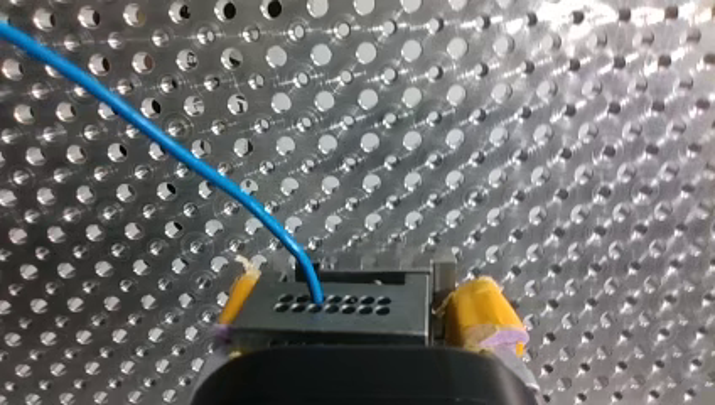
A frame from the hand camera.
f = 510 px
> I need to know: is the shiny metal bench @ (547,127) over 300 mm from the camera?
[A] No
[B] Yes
A
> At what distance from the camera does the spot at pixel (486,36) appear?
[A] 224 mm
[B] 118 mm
A
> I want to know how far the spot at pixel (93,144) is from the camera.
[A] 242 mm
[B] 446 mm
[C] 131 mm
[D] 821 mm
A
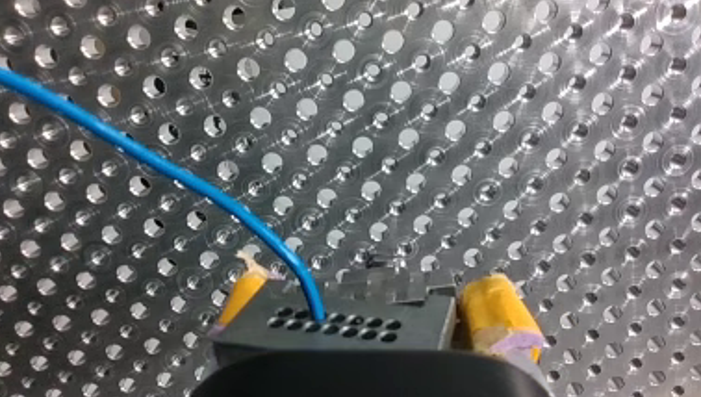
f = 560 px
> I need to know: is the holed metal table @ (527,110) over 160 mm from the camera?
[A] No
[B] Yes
B
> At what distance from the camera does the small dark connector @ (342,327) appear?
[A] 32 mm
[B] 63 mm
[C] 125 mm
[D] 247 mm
C
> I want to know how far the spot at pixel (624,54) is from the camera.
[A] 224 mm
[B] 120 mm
A
